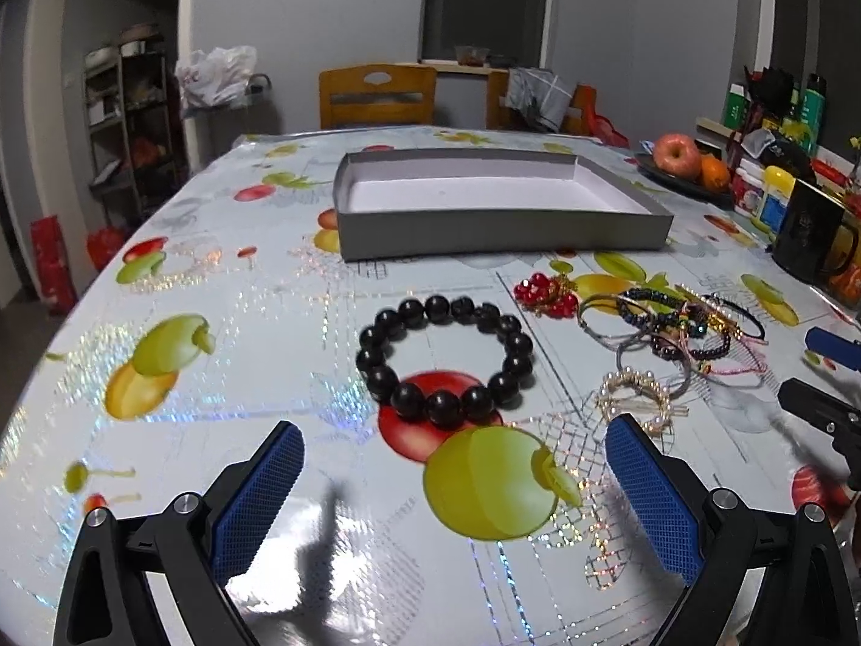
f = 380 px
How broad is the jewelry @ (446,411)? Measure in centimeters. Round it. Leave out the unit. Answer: 8
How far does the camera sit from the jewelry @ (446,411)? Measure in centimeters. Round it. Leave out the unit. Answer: 15
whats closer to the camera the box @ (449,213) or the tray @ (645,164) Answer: box
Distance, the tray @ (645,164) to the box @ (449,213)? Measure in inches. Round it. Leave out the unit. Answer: 19
